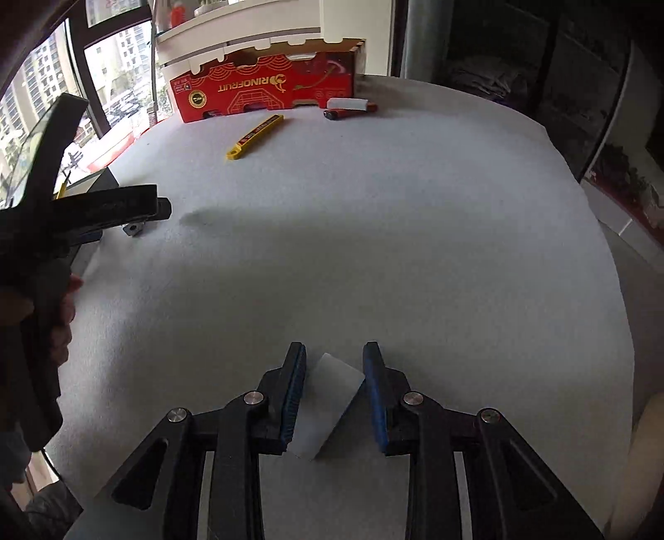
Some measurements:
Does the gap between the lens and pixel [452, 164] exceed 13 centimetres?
yes
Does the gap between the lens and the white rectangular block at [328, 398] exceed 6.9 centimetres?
yes
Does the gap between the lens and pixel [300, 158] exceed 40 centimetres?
no
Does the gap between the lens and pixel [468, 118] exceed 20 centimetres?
yes
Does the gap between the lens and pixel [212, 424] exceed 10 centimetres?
no
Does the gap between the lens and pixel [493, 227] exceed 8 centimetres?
yes
